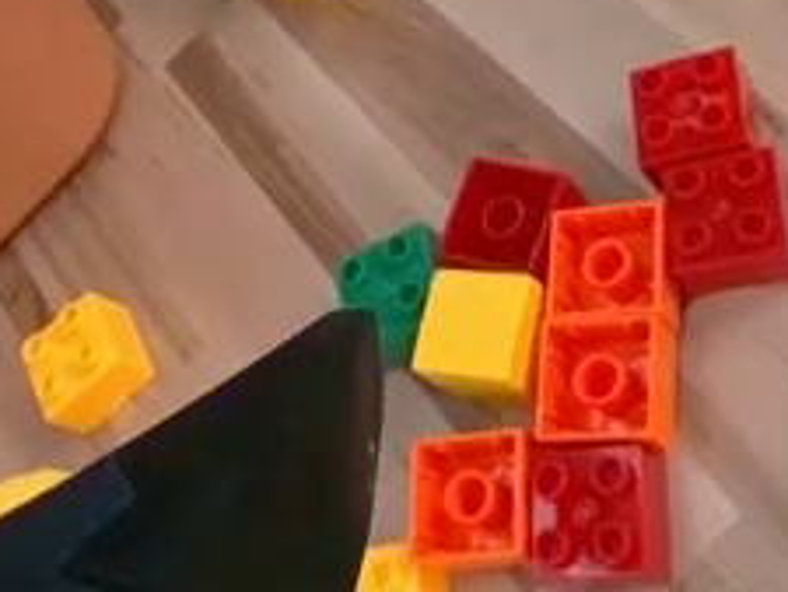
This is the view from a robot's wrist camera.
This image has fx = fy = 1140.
If I add a logo on one half, which half makes it overlap the small red plastic brick at (593, 485), left or right?
Right.
If you kept only the pixel columns with index below width / 2, would the small red plastic brick at (593, 485) still be visible?
No.
